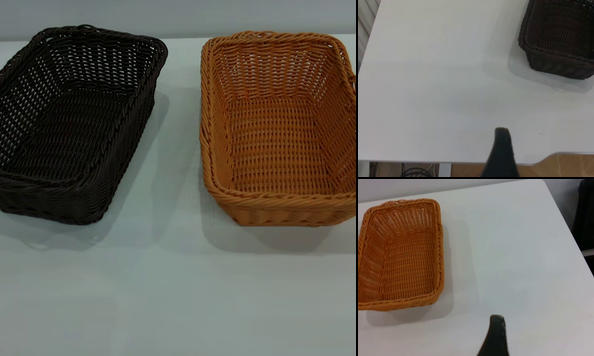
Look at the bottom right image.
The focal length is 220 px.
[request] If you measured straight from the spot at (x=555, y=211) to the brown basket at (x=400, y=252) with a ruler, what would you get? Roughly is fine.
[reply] about 18 inches
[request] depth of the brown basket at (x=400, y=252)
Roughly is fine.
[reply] about 23 inches
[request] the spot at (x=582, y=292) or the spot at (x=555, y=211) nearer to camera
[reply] the spot at (x=582, y=292)
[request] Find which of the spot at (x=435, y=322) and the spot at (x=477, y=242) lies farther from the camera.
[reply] the spot at (x=477, y=242)
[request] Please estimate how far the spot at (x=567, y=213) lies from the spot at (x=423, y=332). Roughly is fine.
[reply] about 30 inches
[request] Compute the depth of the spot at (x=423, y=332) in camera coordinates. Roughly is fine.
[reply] about 19 inches
